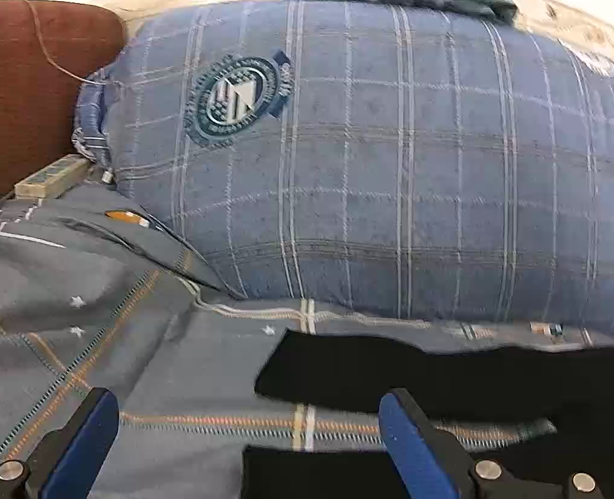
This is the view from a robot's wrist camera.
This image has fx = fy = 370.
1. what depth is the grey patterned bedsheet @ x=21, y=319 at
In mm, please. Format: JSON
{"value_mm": 270}
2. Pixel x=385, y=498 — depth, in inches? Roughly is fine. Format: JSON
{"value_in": 8}
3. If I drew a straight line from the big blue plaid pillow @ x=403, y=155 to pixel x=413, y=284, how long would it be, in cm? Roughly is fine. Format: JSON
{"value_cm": 18}
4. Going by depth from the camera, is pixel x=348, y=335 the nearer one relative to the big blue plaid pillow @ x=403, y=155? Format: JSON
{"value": true}
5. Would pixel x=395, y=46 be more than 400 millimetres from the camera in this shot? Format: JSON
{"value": true}
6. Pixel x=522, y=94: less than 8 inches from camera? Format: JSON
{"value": false}
